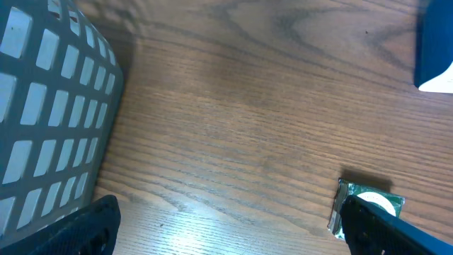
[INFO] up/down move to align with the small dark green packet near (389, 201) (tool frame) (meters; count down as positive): 0.11
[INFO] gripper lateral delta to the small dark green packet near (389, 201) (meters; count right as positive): 0.18
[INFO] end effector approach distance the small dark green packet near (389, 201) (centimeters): 12
